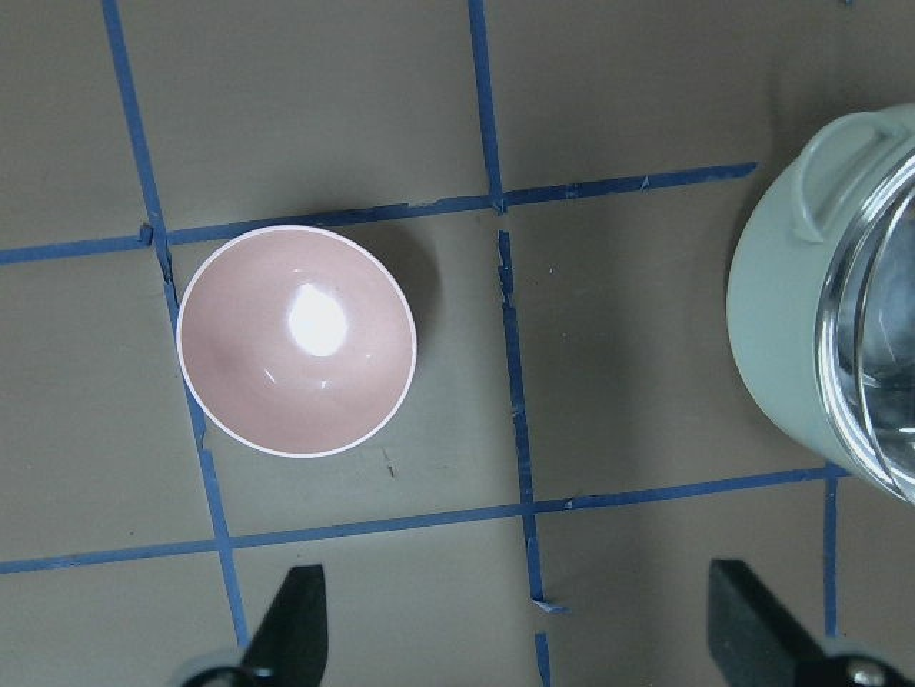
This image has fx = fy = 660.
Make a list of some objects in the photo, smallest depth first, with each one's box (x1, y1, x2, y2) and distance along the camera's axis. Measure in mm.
light green pot: [728, 104, 915, 498]; 383 mm
pink bowl: [177, 225, 416, 458]; 473 mm

